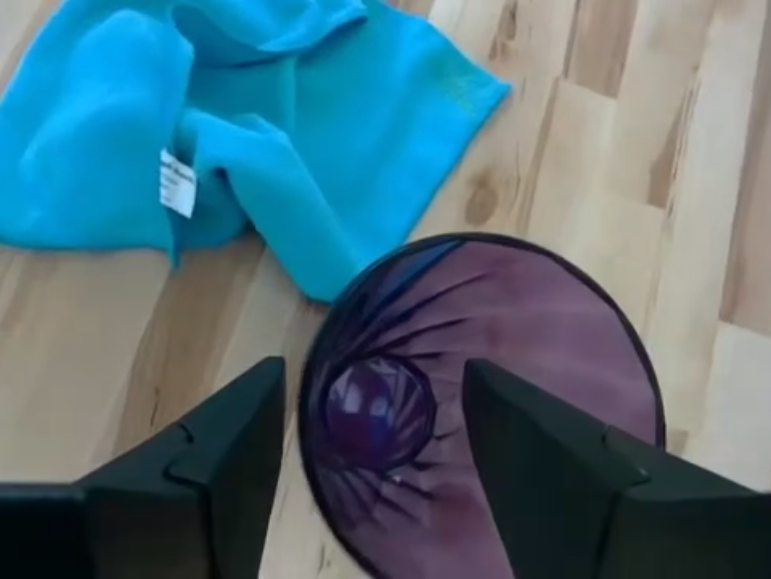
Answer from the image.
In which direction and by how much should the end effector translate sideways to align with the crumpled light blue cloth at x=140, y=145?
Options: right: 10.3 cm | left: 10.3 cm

left: 10.3 cm

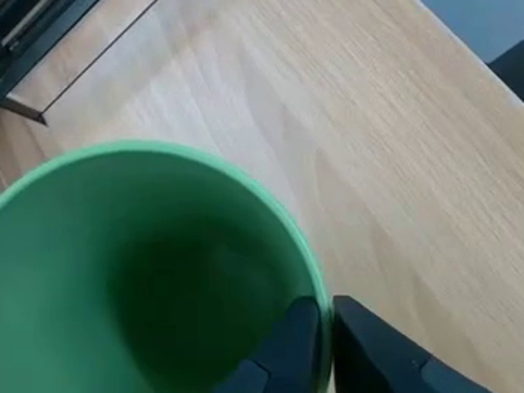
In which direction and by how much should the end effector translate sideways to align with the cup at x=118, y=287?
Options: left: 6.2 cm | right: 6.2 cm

left: 6.2 cm

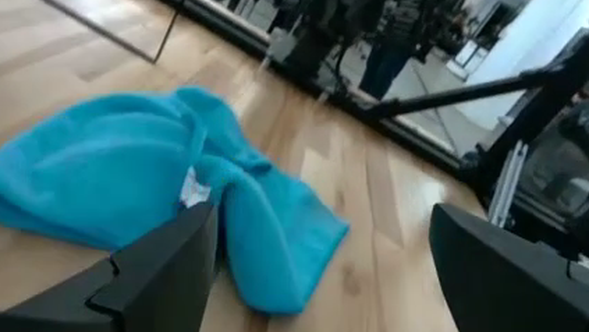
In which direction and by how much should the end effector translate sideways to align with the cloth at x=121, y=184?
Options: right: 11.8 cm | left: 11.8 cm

left: 11.8 cm

